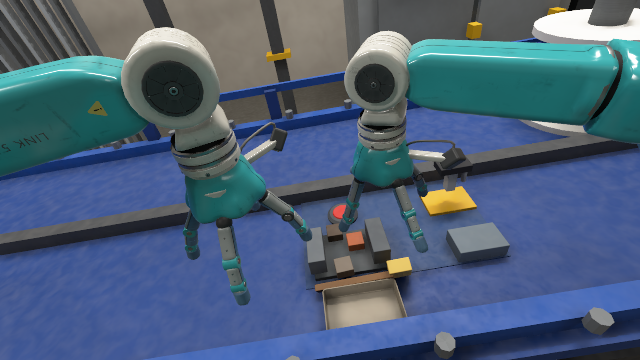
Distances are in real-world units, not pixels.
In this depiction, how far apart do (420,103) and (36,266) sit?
146.4 centimetres

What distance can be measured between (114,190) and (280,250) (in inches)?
38.57

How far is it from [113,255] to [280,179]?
0.685 metres

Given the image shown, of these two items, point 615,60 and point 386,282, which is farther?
point 386,282

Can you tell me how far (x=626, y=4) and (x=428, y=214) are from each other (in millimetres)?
1054

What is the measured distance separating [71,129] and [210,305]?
787 millimetres

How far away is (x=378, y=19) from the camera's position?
2.381m

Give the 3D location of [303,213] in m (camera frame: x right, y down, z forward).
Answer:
(-0.062, 0.126, 1.105)

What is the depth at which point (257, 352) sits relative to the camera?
69.0cm

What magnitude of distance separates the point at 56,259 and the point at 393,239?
124.8 centimetres

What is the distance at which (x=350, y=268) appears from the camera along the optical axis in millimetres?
841

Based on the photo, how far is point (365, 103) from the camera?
1.046 ft

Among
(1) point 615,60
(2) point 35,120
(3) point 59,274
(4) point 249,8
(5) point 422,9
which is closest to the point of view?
(2) point 35,120

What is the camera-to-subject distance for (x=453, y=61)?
26.9 centimetres

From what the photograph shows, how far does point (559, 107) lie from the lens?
10.35 inches

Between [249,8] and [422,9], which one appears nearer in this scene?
[422,9]

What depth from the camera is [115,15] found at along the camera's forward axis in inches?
153.29

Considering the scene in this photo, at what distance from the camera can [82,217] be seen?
4.239 ft

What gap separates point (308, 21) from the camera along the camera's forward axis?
13.590 ft

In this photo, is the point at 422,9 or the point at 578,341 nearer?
the point at 578,341

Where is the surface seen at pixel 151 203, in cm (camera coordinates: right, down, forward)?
(-74.3, 10.4, 129.9)

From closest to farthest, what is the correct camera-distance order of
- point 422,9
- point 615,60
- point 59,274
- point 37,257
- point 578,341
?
point 615,60 < point 578,341 < point 59,274 < point 37,257 < point 422,9

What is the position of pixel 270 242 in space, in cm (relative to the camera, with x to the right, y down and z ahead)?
(-17.2, 21.8, 102.5)
